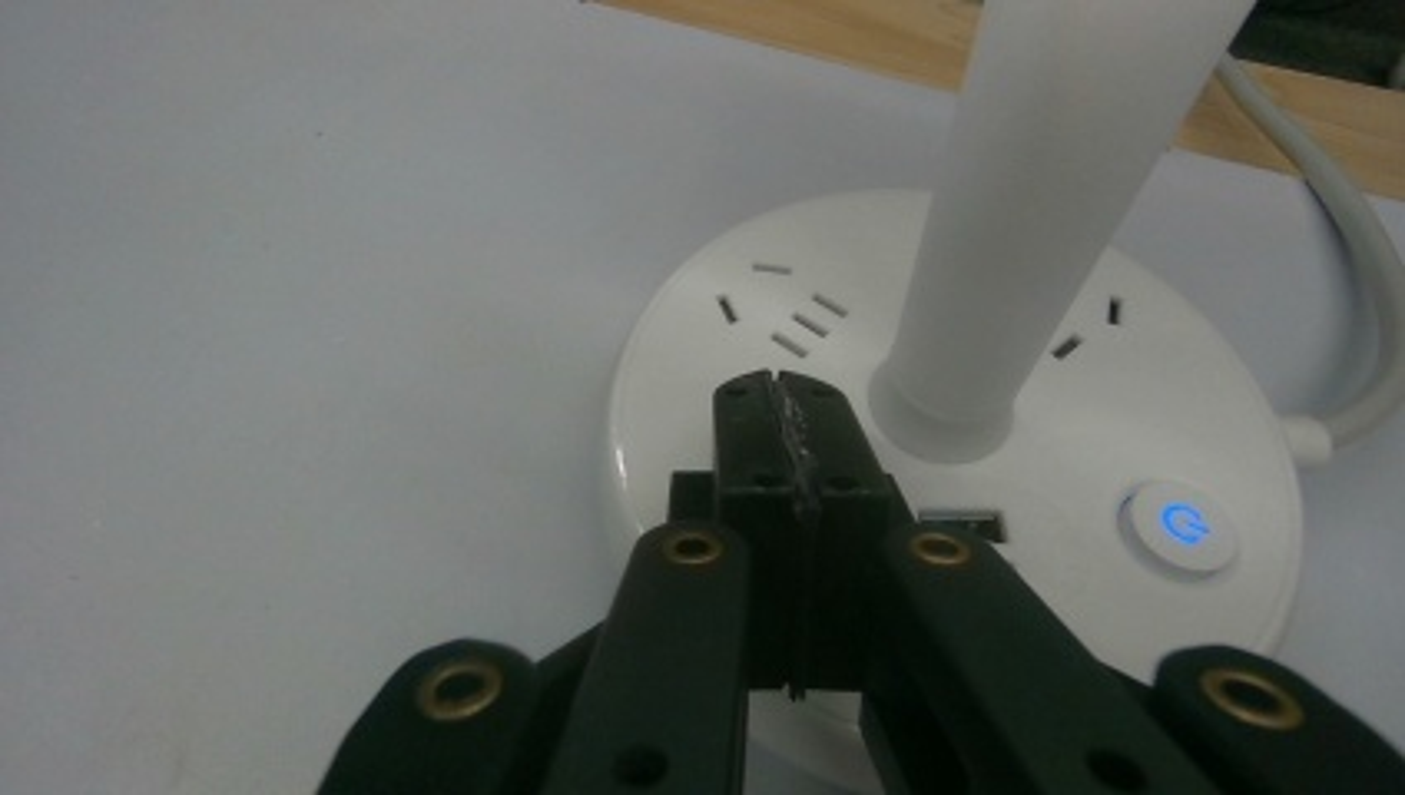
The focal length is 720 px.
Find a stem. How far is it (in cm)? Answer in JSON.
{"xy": [1032, 216], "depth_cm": 7.9}
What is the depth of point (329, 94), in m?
0.232
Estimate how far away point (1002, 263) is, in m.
0.086
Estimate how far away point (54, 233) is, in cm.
19.7
